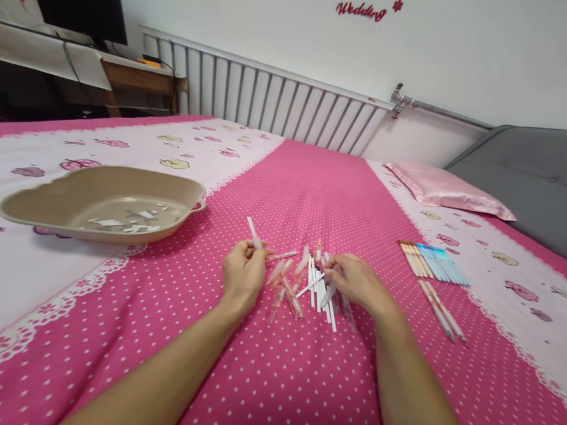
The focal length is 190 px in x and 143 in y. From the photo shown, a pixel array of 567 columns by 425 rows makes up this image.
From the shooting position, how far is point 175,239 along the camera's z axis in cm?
35.7

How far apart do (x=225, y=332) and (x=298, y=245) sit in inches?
9.41

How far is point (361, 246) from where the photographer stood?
0.44 meters

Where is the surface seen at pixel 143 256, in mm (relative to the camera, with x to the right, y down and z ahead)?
(-219, 92, 316)

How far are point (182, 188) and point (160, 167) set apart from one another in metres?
0.20

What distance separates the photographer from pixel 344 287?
10.18 inches

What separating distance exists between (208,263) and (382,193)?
32.96 inches

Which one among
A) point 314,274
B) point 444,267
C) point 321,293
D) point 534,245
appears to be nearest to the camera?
point 321,293

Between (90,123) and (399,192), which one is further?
(399,192)

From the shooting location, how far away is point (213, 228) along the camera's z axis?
0.40 m

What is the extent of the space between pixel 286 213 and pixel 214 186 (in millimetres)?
230

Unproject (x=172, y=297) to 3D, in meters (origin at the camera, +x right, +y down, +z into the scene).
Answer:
(-0.147, 0.153, 0.265)

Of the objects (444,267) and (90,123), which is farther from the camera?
(90,123)

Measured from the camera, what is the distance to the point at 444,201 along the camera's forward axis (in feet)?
2.82

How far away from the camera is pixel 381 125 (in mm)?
1410

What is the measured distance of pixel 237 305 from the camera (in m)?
0.21

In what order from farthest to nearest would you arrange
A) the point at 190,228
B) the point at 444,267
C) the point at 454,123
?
the point at 454,123 → the point at 444,267 → the point at 190,228

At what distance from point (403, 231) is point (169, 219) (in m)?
0.64

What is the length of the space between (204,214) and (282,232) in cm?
18.1

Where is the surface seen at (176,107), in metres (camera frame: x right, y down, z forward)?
(-0.856, -1.120, 1.625)

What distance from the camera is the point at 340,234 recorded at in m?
0.47

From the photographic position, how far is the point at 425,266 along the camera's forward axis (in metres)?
0.42
